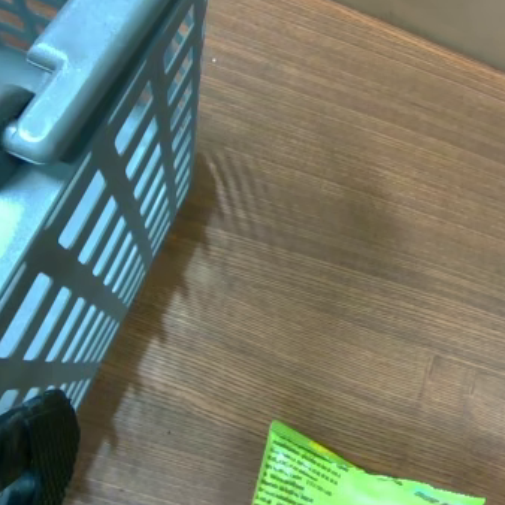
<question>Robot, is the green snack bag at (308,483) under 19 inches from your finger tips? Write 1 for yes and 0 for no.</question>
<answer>1</answer>
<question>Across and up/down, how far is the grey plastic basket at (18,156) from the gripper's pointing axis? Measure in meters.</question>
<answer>left by 0.074 meters, up by 0.040 meters</answer>
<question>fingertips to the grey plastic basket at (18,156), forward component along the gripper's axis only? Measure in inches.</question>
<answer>1.8 inches</answer>
